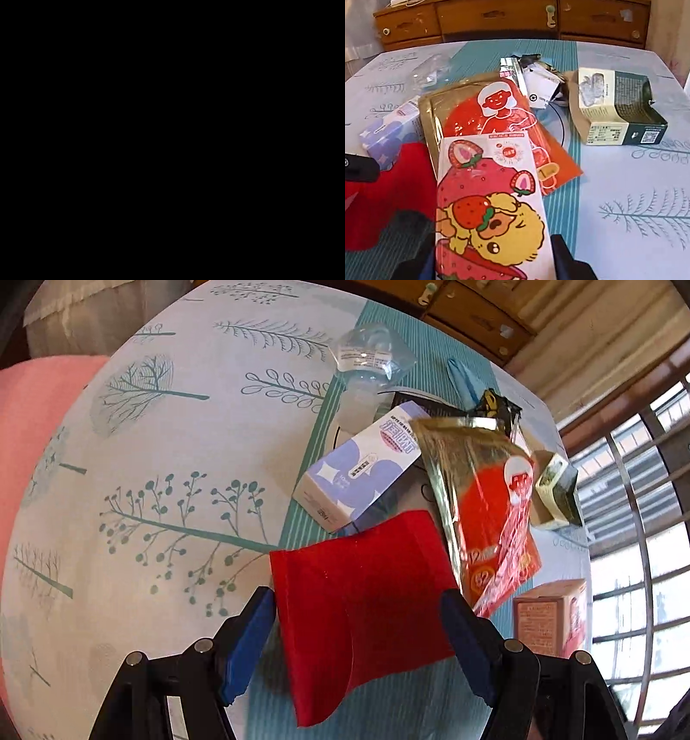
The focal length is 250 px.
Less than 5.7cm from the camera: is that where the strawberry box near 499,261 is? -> no
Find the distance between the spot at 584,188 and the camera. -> 20.9cm
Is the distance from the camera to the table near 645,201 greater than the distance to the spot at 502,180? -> yes
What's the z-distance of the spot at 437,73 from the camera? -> 35.3cm
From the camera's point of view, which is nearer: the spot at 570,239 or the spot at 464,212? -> the spot at 464,212
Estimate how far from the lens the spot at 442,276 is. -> 8.5cm
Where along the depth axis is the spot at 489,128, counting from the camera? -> 20.5cm
